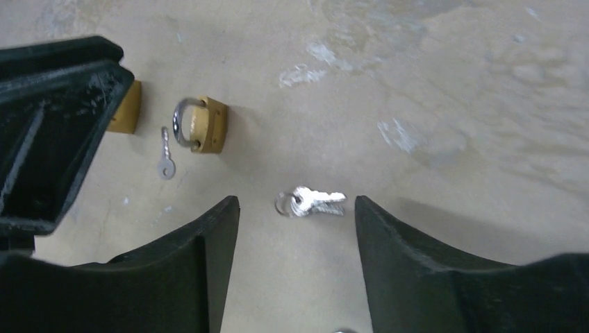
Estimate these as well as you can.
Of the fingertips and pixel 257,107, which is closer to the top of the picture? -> pixel 257,107
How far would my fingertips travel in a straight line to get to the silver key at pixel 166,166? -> 15.0 cm
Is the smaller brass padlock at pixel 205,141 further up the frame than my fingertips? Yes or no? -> yes
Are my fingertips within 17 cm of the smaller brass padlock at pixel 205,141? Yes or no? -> yes
